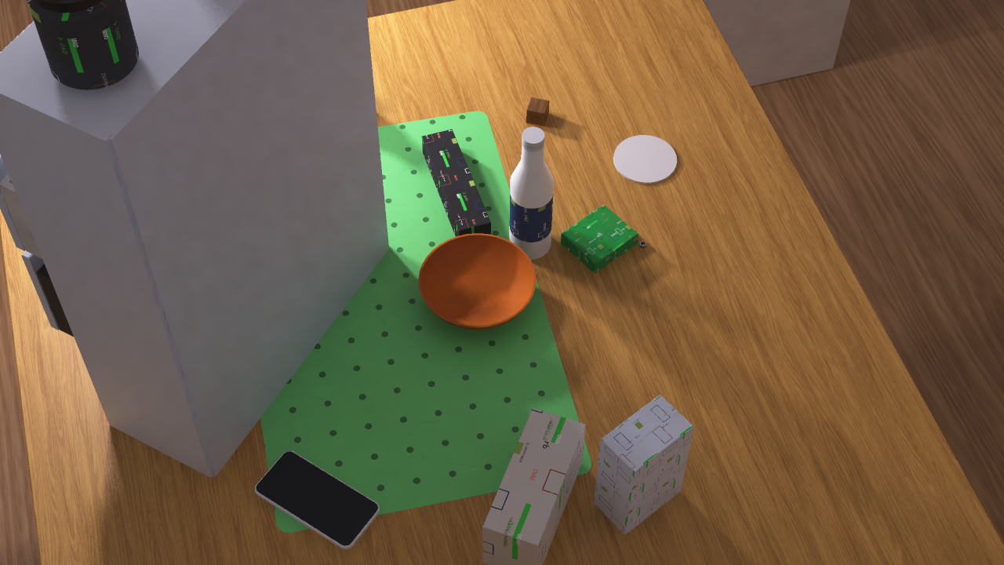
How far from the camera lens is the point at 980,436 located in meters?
2.772

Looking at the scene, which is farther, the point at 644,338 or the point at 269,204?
the point at 644,338

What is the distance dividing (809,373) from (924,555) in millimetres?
293

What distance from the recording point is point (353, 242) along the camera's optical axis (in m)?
2.004

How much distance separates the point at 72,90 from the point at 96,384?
1.794 feet

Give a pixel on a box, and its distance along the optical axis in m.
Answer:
[533,490], 1.784 m

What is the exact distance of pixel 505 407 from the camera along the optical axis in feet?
6.461

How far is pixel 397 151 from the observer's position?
7.359 ft

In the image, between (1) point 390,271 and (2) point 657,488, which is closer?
(2) point 657,488

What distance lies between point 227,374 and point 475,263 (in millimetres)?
438

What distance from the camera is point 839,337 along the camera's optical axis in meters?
2.040

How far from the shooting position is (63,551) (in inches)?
72.50

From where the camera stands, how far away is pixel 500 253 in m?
2.097

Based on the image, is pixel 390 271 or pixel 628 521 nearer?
pixel 628 521

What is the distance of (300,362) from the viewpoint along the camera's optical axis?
2005 millimetres

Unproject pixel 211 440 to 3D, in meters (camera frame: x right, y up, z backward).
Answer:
(-0.365, -0.199, -1.850)

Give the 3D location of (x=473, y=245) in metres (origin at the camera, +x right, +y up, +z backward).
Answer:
(-0.041, 0.053, -2.100)

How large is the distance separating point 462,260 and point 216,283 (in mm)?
489
